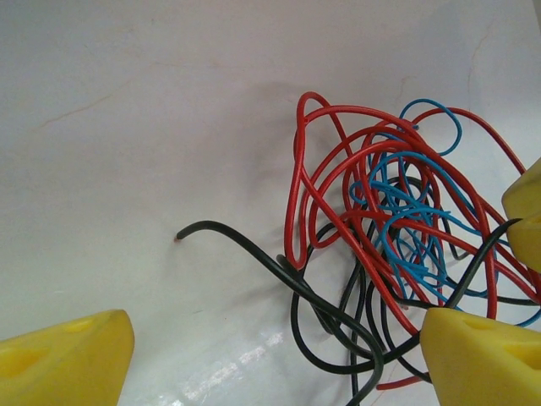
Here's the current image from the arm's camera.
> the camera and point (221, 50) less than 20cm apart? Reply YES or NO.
YES
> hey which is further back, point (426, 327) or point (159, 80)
Point (159, 80)
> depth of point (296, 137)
15.3cm
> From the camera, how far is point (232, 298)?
14.4cm
